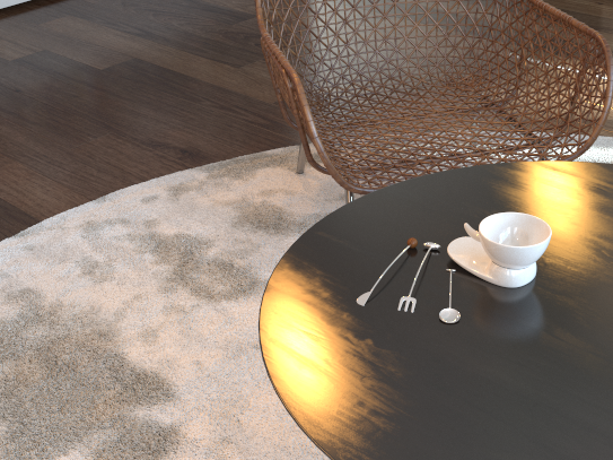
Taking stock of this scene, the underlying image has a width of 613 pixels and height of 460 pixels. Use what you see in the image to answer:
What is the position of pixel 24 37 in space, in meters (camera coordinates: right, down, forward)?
(-1.07, -0.72, 3.73)

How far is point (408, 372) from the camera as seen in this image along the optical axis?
115cm

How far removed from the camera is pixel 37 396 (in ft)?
6.13

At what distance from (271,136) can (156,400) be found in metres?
1.20

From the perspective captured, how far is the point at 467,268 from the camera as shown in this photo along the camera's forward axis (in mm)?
1324

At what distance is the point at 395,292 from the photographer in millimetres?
1294

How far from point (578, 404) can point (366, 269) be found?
357 mm

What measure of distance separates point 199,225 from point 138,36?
151 cm

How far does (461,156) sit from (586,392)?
1214mm

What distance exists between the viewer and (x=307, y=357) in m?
1.18

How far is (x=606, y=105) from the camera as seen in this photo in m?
2.16

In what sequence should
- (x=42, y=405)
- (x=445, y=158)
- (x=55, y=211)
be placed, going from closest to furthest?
(x=42, y=405), (x=445, y=158), (x=55, y=211)

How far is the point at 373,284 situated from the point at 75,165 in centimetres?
163

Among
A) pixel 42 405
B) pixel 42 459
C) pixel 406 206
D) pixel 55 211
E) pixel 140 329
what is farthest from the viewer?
pixel 55 211

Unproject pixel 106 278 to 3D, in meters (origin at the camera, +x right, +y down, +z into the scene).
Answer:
(-0.45, 0.11, 2.22)

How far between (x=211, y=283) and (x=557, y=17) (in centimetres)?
102

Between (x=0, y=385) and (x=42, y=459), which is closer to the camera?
(x=42, y=459)

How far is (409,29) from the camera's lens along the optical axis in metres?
3.65

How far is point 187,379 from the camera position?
1.90 meters

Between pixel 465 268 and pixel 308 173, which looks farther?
pixel 308 173

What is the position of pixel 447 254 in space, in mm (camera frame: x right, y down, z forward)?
(192, 34, 1371)

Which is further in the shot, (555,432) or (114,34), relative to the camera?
(114,34)

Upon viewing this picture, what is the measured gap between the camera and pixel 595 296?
1.27 metres
